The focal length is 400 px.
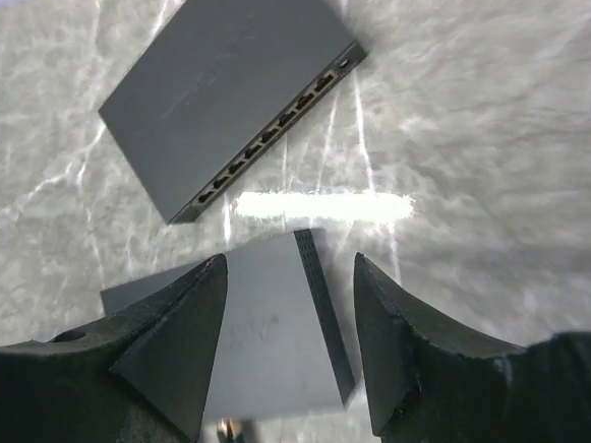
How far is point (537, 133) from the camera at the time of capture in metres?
0.19

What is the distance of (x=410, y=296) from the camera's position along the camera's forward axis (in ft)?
0.34

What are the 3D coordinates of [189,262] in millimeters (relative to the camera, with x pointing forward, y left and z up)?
(281, 74, -29)

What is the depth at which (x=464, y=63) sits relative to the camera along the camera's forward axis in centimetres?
20.3

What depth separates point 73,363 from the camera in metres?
0.05

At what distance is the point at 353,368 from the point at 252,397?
6.2 centimetres

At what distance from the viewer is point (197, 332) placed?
0.11m

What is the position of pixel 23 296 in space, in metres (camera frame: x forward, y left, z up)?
(0.358, 0.242, -0.067)

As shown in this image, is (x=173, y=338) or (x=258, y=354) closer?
(x=173, y=338)

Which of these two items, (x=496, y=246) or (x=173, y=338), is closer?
(x=173, y=338)

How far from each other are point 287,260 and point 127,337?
5.99 inches

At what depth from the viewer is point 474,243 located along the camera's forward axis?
0.20m

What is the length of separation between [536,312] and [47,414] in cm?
20.8

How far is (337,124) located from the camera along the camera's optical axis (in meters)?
0.23

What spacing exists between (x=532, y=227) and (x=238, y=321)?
16.7cm

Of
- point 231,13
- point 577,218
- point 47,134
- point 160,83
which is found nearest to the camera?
point 577,218

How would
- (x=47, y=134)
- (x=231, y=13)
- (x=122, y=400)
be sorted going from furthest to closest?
(x=47, y=134) > (x=231, y=13) > (x=122, y=400)

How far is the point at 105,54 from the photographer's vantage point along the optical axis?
1.006ft

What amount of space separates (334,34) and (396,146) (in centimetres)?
6.8

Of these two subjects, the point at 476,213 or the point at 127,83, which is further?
the point at 127,83

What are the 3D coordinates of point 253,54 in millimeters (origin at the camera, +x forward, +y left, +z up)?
(226, 24, 95)

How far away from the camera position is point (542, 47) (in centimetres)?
18.8

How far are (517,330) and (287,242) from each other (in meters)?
0.13
